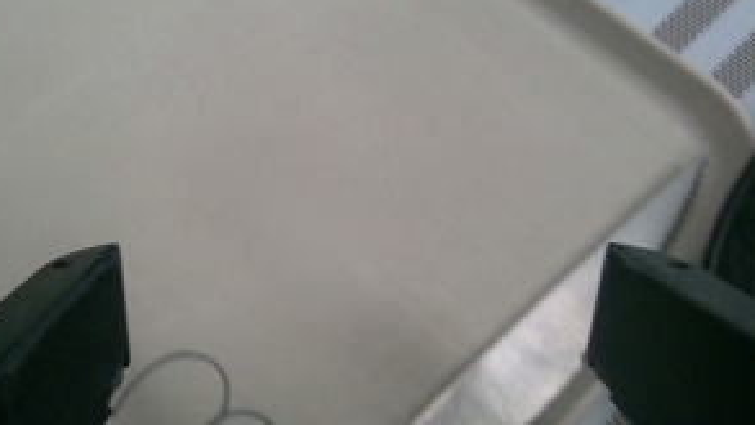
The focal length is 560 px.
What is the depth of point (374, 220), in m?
0.171
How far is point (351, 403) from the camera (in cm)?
15.6
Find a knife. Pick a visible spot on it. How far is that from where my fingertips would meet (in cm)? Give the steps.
Where the fingertips would meet: at (350, 271), depth ≈ 11.2 cm
Knife: at (508, 385), depth ≈ 15.4 cm
Ahead = object depth - fingertip depth = 15.4 - 11.2 = 4.2 cm
Right of the fingertips ≈ 4.7 cm
Down from the fingertips ≈ 3.4 cm
Straight-line distance = sqrt(ahead^2 + right^2 + down^2) = sqrt(4.2^2 + 4.7^2 + 3.4^2) = 7.2 cm
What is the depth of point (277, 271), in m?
0.169
